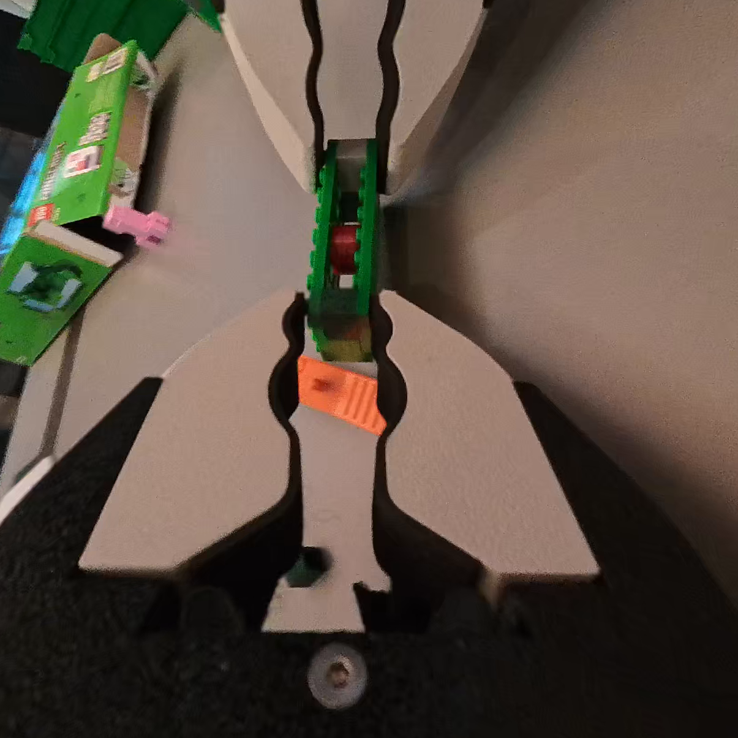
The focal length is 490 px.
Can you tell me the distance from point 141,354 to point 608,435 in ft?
0.967

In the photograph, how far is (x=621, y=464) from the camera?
0.351ft

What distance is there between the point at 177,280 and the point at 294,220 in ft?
0.404

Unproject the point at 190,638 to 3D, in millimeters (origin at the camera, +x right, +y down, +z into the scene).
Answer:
(-19, 28, 54)

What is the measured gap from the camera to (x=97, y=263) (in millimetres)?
409

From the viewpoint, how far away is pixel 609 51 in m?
0.132

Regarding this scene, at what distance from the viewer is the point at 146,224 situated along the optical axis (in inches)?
13.57

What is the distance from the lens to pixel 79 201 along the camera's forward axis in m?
0.370

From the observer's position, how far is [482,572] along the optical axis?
2.63 inches

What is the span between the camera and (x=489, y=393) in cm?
9.4

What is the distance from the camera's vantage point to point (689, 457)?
100 mm

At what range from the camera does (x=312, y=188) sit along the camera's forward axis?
15.5 centimetres

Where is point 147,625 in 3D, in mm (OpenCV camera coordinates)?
(-27, 30, 59)

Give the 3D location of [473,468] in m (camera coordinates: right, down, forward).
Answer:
(0.016, 0.015, 0.080)
